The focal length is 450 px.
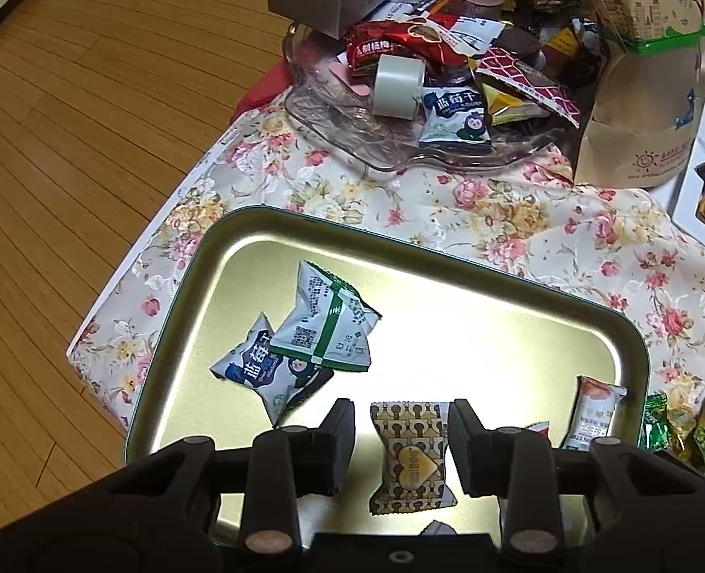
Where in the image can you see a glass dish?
(398, 134)

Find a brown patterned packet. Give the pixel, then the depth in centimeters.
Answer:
[411,464], 25.0 centimeters

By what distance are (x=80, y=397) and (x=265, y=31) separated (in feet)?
2.493

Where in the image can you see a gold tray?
[476,297]

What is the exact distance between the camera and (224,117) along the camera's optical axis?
73.8cm

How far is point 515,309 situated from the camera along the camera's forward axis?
0.294 metres

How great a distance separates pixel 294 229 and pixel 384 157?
0.080m

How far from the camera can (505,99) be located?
295 millimetres

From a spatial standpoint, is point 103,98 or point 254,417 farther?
point 103,98

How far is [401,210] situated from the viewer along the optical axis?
0.316 meters

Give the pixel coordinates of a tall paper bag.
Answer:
(648, 44)

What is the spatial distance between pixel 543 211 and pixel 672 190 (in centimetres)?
14.1

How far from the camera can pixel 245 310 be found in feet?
0.987

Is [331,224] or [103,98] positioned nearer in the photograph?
[331,224]

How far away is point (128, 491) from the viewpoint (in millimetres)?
74

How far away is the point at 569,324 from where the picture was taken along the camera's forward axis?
0.944ft

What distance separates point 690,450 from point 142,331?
405 millimetres

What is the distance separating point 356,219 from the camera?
32.1 cm

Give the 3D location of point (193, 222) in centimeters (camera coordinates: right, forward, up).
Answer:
(-11.8, 31.7, 4.8)

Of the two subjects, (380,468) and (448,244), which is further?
(448,244)

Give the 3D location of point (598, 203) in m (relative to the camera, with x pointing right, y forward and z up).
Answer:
(0.178, 0.290, 0.063)
